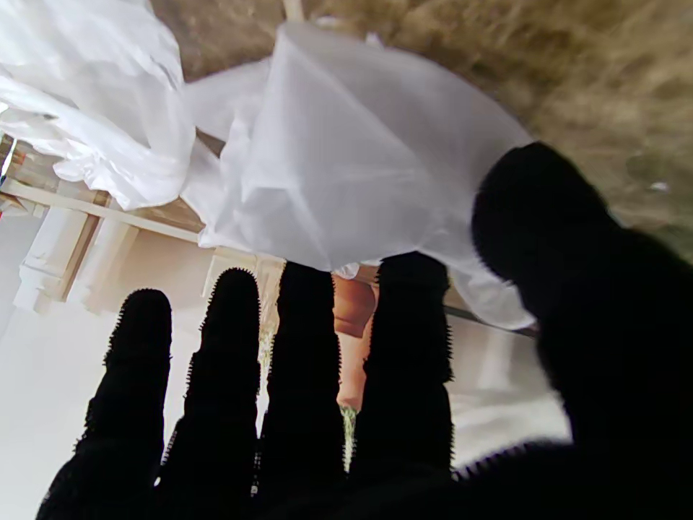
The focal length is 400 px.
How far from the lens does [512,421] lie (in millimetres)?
518

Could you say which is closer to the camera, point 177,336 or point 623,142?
point 623,142

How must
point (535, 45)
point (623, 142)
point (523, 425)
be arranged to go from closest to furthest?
1. point (535, 45)
2. point (623, 142)
3. point (523, 425)

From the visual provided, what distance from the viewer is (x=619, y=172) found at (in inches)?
4.30

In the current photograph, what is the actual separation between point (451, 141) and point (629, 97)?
33 mm

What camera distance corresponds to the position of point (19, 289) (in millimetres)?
592

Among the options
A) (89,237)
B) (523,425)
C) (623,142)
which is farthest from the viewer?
(89,237)

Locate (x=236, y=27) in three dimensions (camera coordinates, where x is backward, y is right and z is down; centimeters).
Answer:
(-8.9, -2.6, -5.5)

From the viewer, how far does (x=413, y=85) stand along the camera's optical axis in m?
0.089

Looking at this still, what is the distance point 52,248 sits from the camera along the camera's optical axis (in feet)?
1.993

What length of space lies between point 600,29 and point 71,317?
70.4cm

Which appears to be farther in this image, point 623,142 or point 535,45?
point 623,142

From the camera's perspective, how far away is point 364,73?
87mm

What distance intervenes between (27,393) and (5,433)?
0.065 metres

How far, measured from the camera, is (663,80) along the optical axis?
0.252ft

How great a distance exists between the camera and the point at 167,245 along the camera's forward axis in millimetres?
591

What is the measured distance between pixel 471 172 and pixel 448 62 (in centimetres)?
2.4

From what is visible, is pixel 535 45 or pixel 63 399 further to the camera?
pixel 63 399

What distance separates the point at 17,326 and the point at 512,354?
74.2cm

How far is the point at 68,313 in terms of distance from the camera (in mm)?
574

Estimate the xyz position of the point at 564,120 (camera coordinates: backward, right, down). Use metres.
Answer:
(-0.094, 0.048, -0.031)

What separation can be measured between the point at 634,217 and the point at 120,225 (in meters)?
0.663

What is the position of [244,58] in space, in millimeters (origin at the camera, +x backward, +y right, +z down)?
(-101, -27, -53)
